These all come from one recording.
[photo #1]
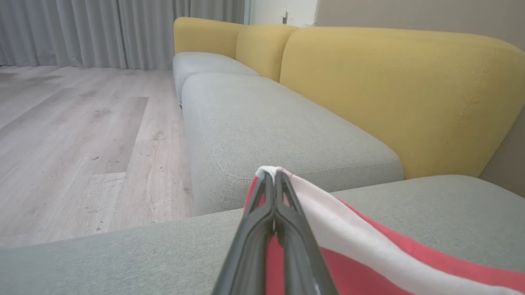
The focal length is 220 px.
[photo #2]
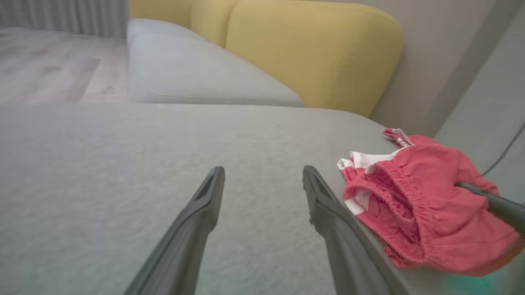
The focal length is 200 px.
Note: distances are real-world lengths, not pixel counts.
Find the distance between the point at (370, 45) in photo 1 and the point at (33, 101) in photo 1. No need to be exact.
2.2 m
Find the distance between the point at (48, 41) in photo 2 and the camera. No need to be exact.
1.8 m
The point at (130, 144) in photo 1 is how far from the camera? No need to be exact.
1.2 m
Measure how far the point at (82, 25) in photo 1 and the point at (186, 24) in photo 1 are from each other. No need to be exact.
1.4 m
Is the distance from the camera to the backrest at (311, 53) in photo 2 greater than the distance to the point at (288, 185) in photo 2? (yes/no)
yes
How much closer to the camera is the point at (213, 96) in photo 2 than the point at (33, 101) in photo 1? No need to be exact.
1.1 m
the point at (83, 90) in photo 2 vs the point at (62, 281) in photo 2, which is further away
the point at (83, 90) in photo 2
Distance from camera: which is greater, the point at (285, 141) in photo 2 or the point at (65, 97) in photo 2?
the point at (65, 97) in photo 2
